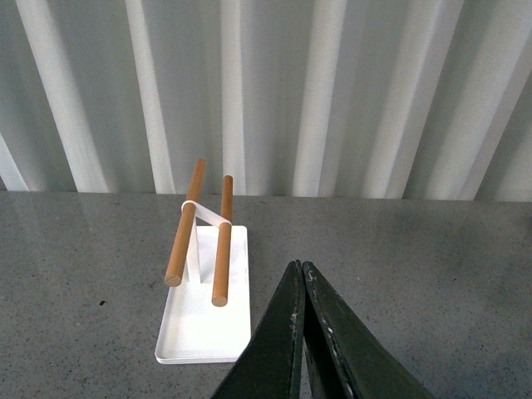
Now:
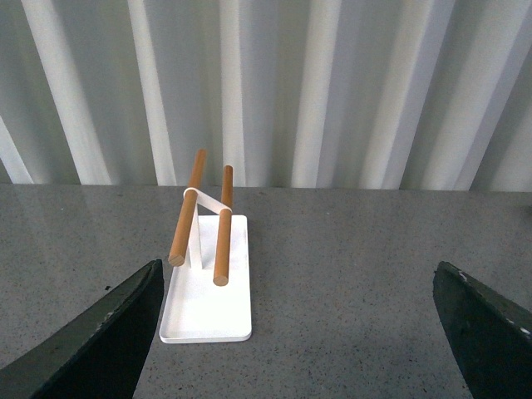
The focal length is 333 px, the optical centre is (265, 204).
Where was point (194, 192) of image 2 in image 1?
[193, 205]
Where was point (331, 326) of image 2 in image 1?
hidden
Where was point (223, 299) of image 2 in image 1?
[222, 317]
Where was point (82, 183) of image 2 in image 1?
[79, 190]
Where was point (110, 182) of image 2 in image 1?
[107, 190]
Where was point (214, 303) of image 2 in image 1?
[213, 320]
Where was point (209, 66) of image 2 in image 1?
[209, 73]
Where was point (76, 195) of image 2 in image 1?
[72, 203]
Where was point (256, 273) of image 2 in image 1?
[256, 288]
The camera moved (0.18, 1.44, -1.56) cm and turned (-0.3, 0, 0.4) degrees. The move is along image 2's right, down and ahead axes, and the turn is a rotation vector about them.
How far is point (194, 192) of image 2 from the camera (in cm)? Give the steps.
In image 1: (193, 205)
Lens distortion: small
Without the rotation = (193, 205) rotated by (0.3, 0, -0.4) degrees = (193, 204)
Disparity in y = 204 - 192 = 12 px
Pixels from centre = 204 - 204 = 0 px
Depth = (focal length * move down - pixels from centre * move ahead) / disparity = (333 * 1.44 - 0 * (-1.56)) / 12 = (479.52 - 0) / 12 = 479.52 / 12 = 40.0 cm
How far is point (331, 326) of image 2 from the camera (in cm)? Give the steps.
In image 1: hidden, so can't triangulate
Estimated depth: about 41.4 cm
